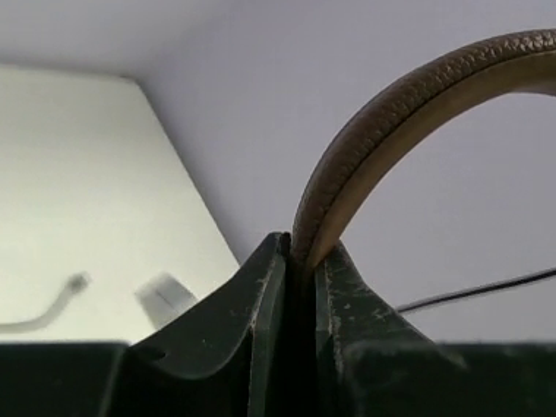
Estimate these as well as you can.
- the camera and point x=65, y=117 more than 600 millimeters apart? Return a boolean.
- true
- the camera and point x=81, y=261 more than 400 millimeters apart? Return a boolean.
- true
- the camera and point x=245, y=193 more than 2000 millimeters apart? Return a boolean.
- false
